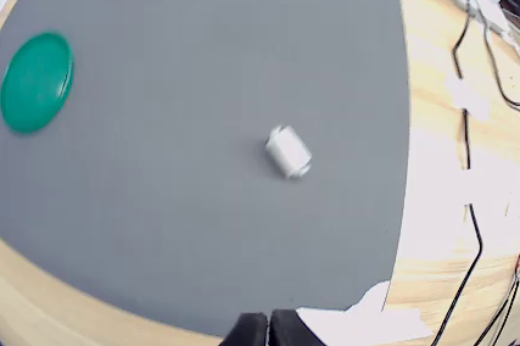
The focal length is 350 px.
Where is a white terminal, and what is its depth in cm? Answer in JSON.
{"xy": [286, 148], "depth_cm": 19.6}
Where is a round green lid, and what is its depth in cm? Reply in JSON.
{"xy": [37, 81], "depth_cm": 19.8}
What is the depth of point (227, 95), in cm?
22.2
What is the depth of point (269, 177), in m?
0.210
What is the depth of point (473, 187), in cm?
23.3
